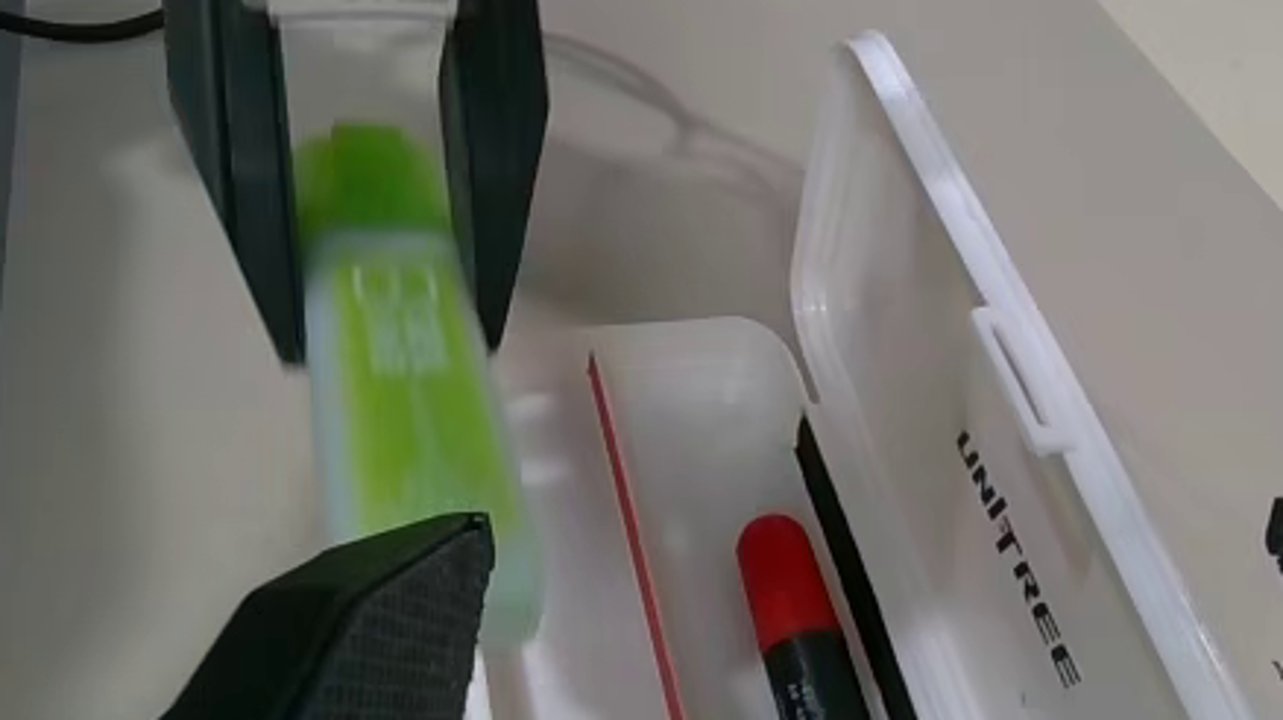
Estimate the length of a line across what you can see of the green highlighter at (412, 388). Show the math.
Real span ≈ 2.5 cm
Edges: (315, 414), (491, 368)
Span in pixels = √((491 − 315)² + (414 − 368)²) = 182 px
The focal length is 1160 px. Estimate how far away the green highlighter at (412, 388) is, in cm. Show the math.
Distance = focal length × real span / span in pixels = 1160 × 2.5 / 182 = 15.9 cm
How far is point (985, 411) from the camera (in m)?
0.205
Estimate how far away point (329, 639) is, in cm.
7.1
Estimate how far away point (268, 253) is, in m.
0.172
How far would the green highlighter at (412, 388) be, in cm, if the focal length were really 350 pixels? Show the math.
Distance = focal length × real span / span in pixels = 350 × 2.5 / 182 = 4.8 cm
